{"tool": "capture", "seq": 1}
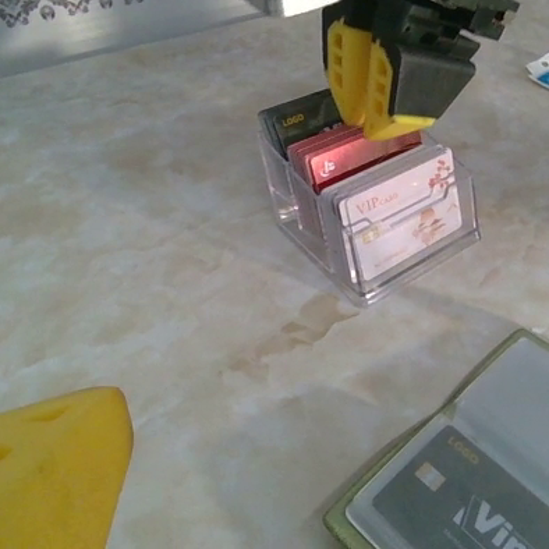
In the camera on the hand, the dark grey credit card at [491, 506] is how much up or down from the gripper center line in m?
down: 0.13 meters

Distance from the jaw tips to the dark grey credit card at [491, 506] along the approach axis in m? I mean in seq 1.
0.08 meters

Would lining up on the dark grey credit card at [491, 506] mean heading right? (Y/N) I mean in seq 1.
Y

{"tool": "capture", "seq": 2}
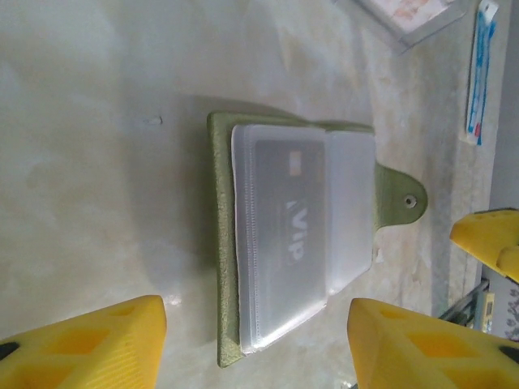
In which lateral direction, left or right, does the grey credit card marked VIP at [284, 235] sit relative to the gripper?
right

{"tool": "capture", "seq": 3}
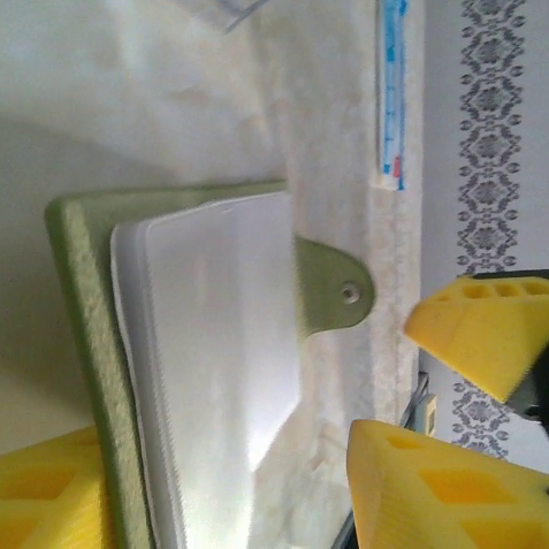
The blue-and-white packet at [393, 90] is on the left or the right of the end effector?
right

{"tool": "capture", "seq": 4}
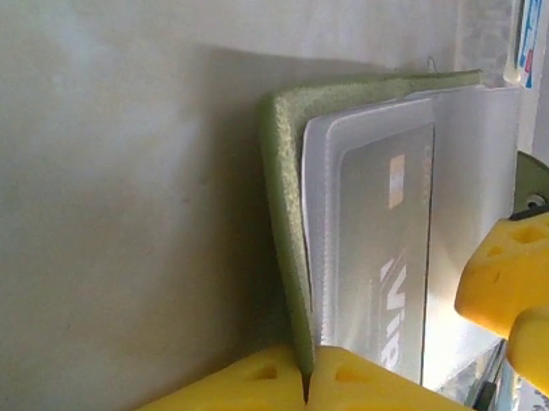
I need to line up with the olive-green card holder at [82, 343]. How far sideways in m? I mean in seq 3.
left: 0.02 meters

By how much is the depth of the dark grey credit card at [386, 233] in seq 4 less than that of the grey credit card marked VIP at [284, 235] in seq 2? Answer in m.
0.03 meters

